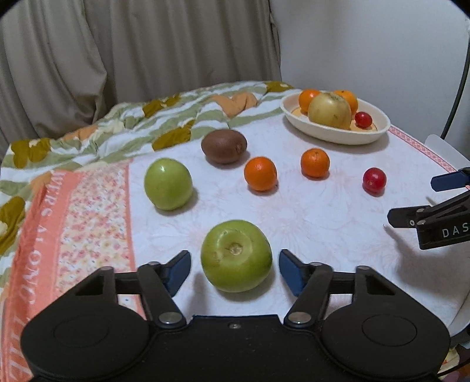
If pixels are streamed from the bottom row upward, does the green apple arrive after the brown kiwi? -> No
Someone ordered these by distance from the lens, farthest first: the green apple, then the brown kiwi. Is that correct or wrong? -> Wrong
Compared with the brown kiwi, does the green apple have more room between it and the photo's bottom edge? -> No
If the brown kiwi were picked up and set down right beside the green apple, would it have moved mostly toward the camera or away from the camera? -> Toward the camera
